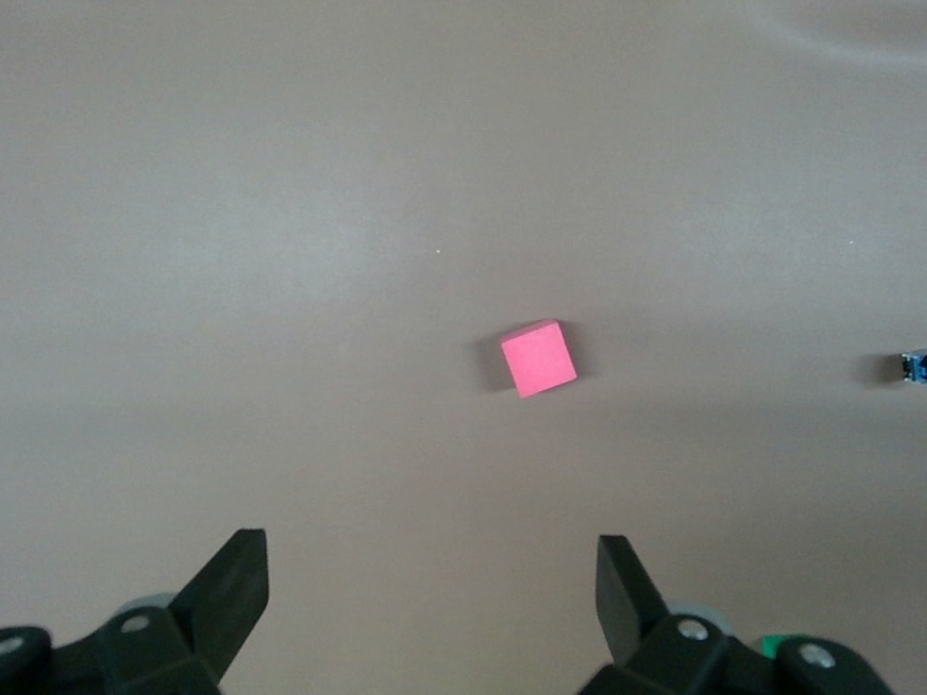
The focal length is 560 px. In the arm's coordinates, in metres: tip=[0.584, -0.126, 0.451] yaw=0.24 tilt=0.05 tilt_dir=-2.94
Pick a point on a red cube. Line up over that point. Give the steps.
Red cube: pixel (538, 358)
Where the gripper would land: (479, 374)
Gap right in the image ~ 0.059 m
Gap up in the image ~ 0.023 m
Image right, in the arm's axes = (cos(yaw), sin(yaw)) = (cos(0.24), sin(0.24)) = (0.971, 0.238)
Image up, in the arm's axes = (-sin(yaw), cos(yaw)) = (-0.238, 0.971)
Move = gap right * image right + gap up * image up = 0.059 * (0.971, 0.238) + 0.023 * (-0.238, 0.971) = (0.052, 0.036) m
Target = tip + move = (0.584, -0.126) + (0.052, 0.036) = (0.636, -0.090) m
Distance to move = sqrt(0.052**2 + 0.036**2) = 0.063 m
Lined up to begin with (within 0.02 m)? 0.063 >= 0.02, so no
